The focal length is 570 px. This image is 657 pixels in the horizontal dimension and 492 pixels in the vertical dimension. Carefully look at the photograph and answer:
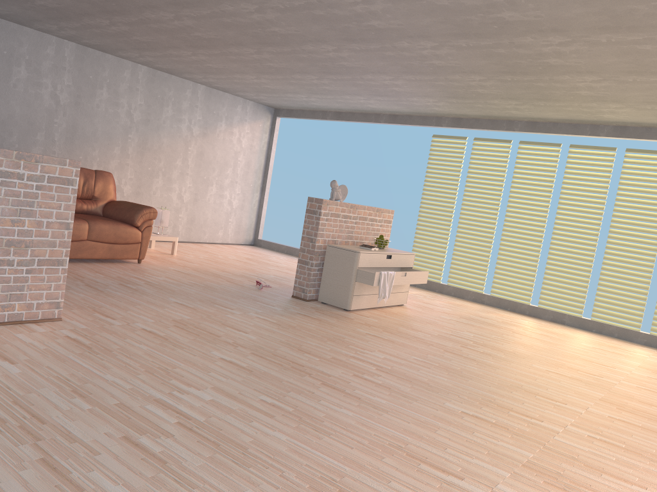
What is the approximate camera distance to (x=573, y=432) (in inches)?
127

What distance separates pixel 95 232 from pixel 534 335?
4.72 meters

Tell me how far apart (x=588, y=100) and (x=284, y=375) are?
4364 mm

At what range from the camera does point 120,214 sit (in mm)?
6417

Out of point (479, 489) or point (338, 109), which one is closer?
point (479, 489)

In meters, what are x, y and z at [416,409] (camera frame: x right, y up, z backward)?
(0.49, -0.91, -3.18)

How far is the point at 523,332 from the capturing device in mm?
6084

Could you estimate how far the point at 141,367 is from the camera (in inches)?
123

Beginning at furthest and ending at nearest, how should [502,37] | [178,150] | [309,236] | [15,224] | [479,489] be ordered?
[178,150] → [309,236] → [502,37] → [15,224] → [479,489]

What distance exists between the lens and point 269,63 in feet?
21.1

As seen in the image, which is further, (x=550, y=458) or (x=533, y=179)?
(x=533, y=179)

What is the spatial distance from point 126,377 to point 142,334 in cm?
83

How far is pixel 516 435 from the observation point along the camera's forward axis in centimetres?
303

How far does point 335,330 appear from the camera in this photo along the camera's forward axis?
15.6ft

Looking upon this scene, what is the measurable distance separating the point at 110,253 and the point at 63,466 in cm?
436

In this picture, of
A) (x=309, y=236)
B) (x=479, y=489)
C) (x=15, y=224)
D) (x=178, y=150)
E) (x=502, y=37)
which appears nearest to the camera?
(x=479, y=489)

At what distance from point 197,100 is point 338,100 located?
2230 millimetres

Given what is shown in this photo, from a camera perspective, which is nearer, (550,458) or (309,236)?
(550,458)

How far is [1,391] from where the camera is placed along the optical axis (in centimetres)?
254

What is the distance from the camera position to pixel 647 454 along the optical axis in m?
3.06

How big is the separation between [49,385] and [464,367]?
281cm

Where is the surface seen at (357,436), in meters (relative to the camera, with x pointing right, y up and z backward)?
(0.13, -0.90, -2.68)

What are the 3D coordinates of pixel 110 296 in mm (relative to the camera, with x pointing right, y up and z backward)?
(-1772, -415, -4628)
